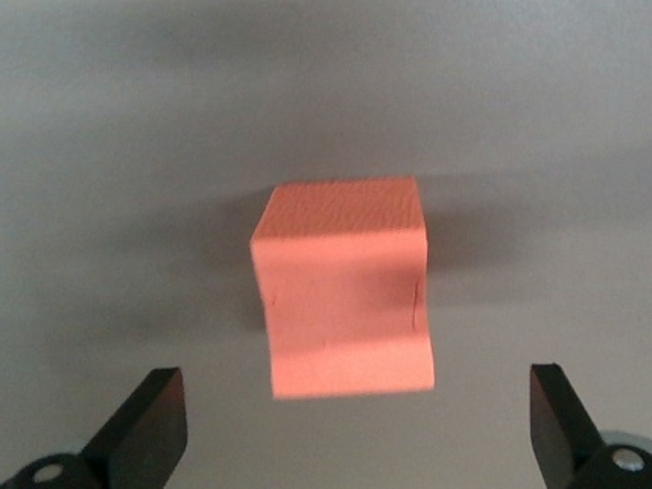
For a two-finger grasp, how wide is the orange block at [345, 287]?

58 millimeters.

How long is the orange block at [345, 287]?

85 millimeters.

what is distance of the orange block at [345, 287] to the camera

207 millimeters.

